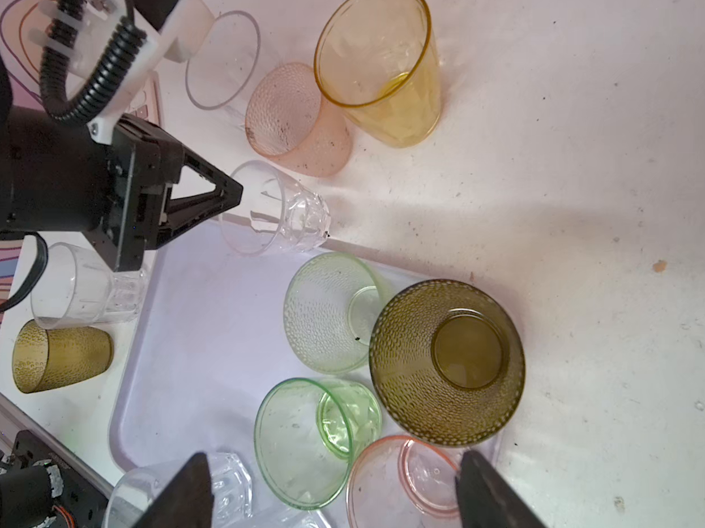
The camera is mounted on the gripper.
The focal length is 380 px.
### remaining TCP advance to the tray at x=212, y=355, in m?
approximately 0.243 m

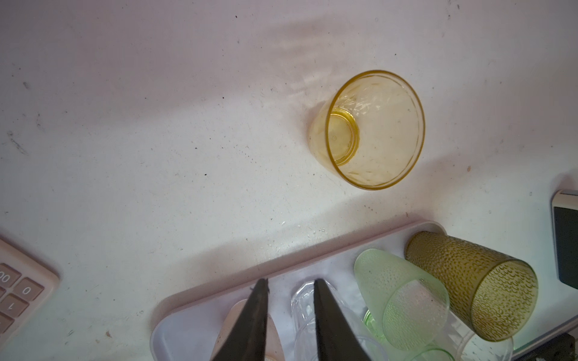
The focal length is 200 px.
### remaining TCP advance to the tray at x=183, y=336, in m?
approximately 0.071 m

